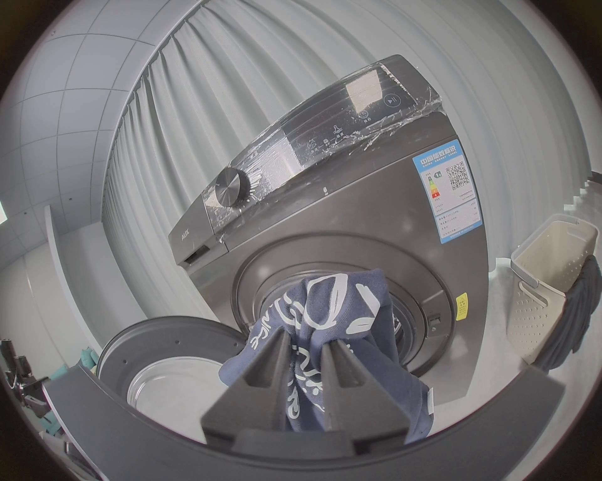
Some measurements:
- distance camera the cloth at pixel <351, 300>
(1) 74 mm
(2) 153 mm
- 1
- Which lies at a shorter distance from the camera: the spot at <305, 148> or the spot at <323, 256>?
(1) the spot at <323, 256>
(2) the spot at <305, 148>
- 2
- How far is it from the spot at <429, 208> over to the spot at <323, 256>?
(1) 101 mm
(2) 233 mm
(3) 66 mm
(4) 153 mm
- 4
